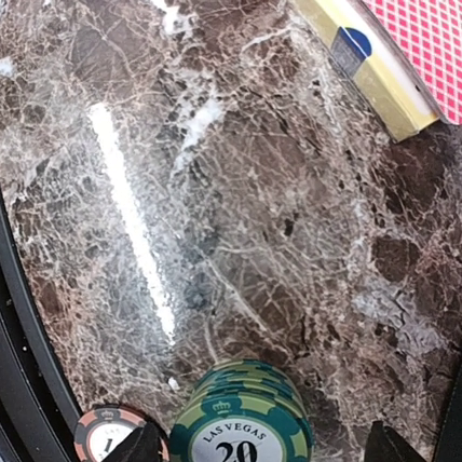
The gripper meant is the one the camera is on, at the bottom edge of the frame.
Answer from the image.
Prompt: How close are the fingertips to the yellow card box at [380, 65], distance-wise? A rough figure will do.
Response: 5 in

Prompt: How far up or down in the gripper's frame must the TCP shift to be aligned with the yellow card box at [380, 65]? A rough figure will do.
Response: up: 4 in

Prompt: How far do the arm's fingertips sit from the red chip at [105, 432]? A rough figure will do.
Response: 3 in

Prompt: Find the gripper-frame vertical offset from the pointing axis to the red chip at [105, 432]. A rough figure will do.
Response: down: 1 in

